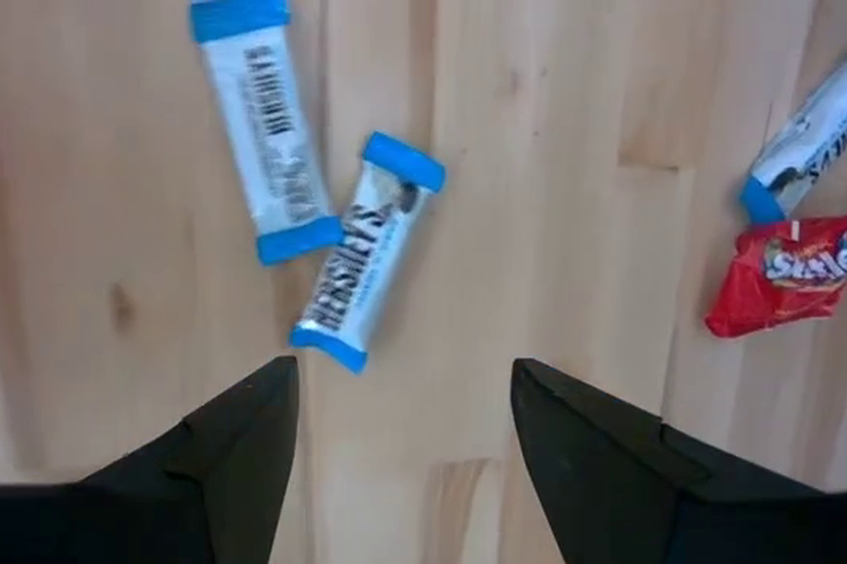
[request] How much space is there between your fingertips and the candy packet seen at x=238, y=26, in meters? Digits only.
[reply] 0.142
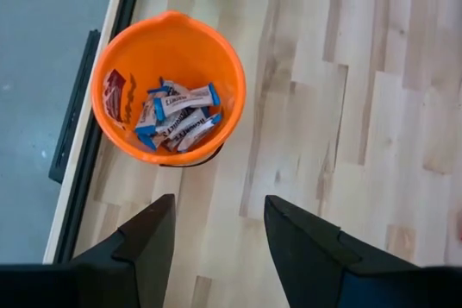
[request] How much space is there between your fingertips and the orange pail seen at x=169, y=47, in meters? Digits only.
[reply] 0.296
